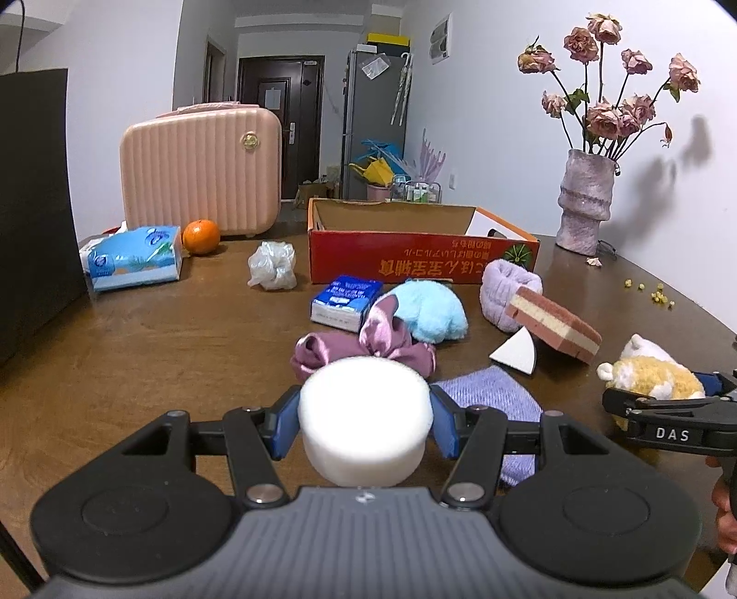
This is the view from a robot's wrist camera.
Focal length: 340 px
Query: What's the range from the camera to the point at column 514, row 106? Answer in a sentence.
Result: The camera sees the point at column 514, row 106 at a depth of 1.21 m.
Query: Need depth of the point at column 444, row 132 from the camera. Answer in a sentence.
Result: The distance from the camera to the point at column 444, row 132 is 2.01 m.
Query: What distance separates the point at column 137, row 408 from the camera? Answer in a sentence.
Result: The point at column 137, row 408 appears at a camera distance of 0.22 m.
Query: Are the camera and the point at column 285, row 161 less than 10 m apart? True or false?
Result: true
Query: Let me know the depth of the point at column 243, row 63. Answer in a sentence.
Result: The z-distance from the camera to the point at column 243, row 63 is 3.60 m.
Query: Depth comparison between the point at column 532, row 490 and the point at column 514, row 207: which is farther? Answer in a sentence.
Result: Comparing the point at column 532, row 490 with the point at column 514, row 207, the object at greater depth is the point at column 514, row 207.
